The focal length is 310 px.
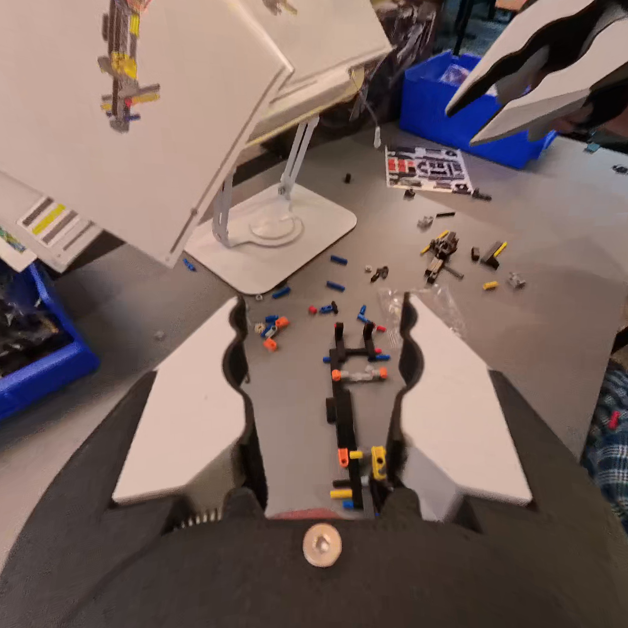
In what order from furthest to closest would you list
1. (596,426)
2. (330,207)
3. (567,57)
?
1. (330,207)
2. (596,426)
3. (567,57)

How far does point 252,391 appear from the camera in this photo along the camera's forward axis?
30.9 centimetres

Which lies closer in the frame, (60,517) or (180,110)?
(60,517)

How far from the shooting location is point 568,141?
26.48 inches

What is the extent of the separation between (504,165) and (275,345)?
1.918ft

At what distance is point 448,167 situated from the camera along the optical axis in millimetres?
594

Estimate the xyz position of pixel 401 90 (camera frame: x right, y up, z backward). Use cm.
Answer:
(18.8, 47.1, -68.0)

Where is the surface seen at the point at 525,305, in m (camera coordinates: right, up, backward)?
(0.264, 0.009, -0.381)

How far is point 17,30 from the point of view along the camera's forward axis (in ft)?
0.681

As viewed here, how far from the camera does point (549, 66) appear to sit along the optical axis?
22.8 cm

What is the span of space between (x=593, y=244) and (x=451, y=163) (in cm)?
28.3

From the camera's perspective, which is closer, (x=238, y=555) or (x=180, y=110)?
(x=238, y=555)

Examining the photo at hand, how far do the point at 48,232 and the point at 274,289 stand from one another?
0.219 m

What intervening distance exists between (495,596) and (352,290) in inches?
14.30

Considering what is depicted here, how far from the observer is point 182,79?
247 mm

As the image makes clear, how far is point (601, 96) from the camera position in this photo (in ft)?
0.652

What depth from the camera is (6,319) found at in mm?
270

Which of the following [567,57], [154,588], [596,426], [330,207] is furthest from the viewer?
[330,207]

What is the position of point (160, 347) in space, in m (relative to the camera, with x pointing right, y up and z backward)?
(-0.165, -0.037, -0.341)

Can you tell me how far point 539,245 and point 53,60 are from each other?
1.831 feet

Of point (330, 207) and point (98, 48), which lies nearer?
point (98, 48)

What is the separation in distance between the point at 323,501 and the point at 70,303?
0.363 meters

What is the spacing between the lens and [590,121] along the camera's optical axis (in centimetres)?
22.4
